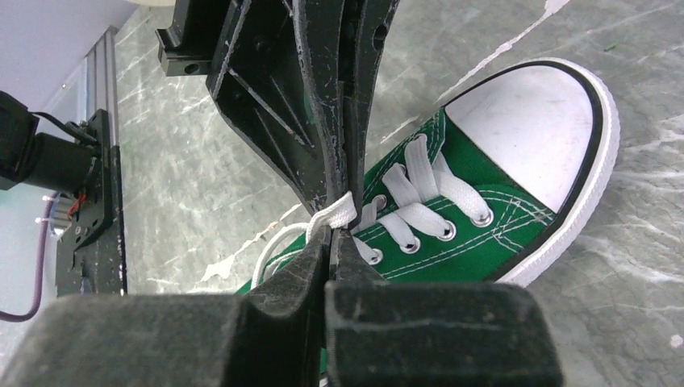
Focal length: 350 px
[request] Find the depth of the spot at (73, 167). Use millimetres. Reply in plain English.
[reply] Roughly 409 millimetres.
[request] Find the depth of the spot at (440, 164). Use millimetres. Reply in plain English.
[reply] Roughly 159 millimetres.
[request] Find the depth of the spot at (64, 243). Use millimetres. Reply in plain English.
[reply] Roughly 430 millimetres.
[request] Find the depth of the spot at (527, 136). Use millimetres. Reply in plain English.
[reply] Roughly 146 millimetres.
